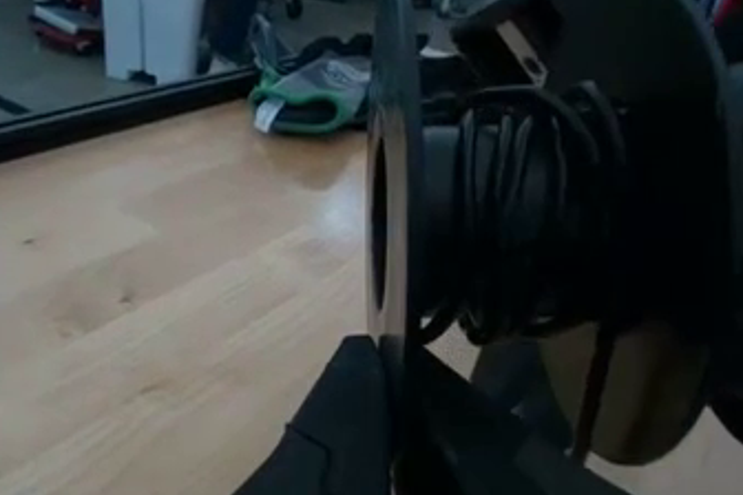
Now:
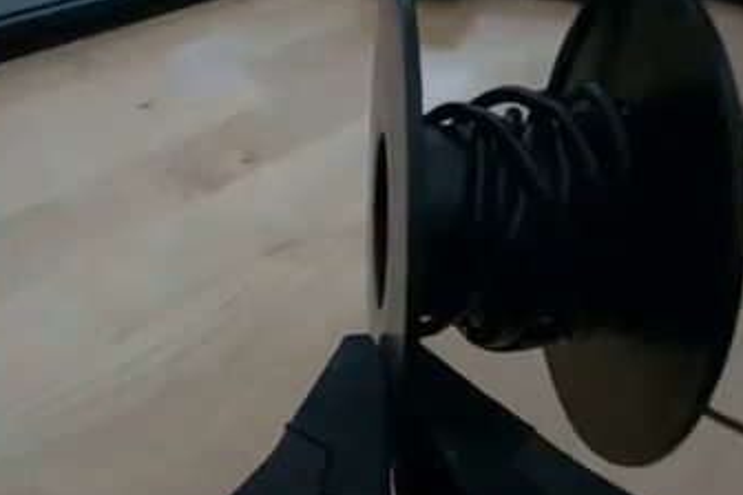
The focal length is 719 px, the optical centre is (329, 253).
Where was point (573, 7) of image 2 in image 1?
hidden
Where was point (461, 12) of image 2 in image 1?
[338, 152]
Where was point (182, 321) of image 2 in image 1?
[50, 463]
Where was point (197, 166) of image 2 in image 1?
[77, 304]
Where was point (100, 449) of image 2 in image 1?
out of view
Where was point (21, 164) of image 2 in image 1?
out of view
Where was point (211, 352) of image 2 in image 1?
out of view
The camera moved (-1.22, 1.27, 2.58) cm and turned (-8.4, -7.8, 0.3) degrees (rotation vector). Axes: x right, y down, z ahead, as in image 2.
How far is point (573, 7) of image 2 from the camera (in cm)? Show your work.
Match in image 1: hidden, so can't triangulate
Estimated depth ≈ 50.0 cm
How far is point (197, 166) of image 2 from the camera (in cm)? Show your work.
Match in image 1: (77, 304)
Lens distortion: small
With the camera's turn undone = (77, 304) rotated by (8.4, 7.8, -0.3) degrees = (183, 199)
Shift in y = 199 - 166 = 33 px
Pixels from centre = 199 - 253 = -54 px
Depth = (focal length × move down - pixels from centre × move ahead) / shift = (719 × 1.27 - (-54) × 2.58) / 33 = (913.13 - (-139.32)) / 33 = 1052.45 / 33 = 31.9 cm
